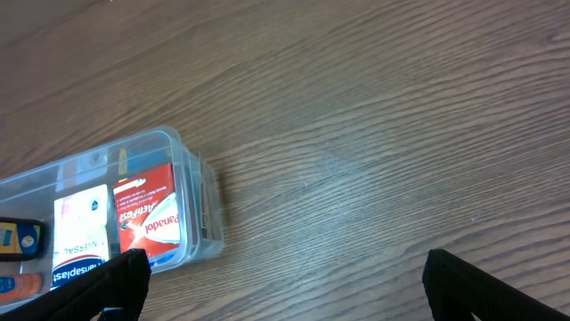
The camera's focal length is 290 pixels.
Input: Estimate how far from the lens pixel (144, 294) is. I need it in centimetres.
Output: 9.5 cm
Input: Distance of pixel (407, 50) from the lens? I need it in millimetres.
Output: 348 mm
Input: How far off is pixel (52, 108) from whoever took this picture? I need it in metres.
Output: 0.472 m
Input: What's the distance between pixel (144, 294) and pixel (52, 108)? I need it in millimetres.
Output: 521 mm
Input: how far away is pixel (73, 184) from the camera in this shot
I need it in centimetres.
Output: 34.9 cm
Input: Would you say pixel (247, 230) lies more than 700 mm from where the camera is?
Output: Nope
